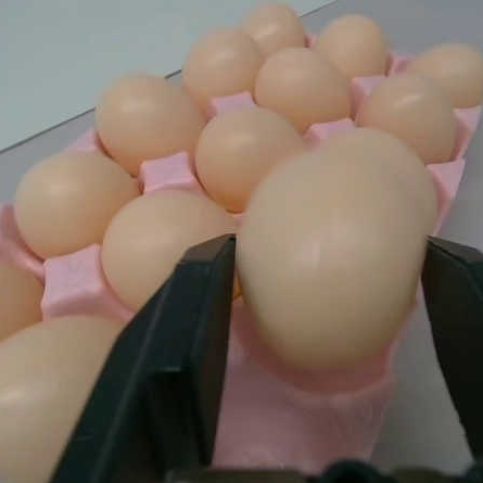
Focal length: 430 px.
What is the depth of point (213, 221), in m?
0.11
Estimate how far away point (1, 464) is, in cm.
8.4
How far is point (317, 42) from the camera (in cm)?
20.8
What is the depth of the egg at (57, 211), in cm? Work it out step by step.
Physical size ≈ 3.5 cm
Endpoints: (26, 243), (110, 160)
Size in pixels = √((110 - 26)² + (243 - 160)²) = 118 px
Depth = focal length · physical size / size in pixels = 430 · 3.5 / 118 = 12.8 cm
